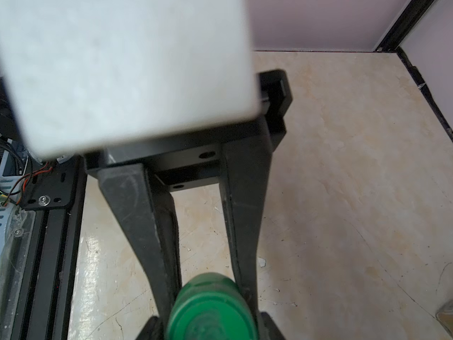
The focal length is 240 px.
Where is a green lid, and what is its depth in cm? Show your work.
Pixel: (211, 335)
Edge pixels: (166, 335), (256, 335)
Span in the image = 256 − 166 = 90 px
True span ≈ 3.1 cm
Depth = focal length × true span ÷ span in the image = 240 × 3.1 ÷ 90 = 8.3 cm
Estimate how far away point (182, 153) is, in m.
0.095
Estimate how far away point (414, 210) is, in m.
0.412
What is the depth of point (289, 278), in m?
0.346
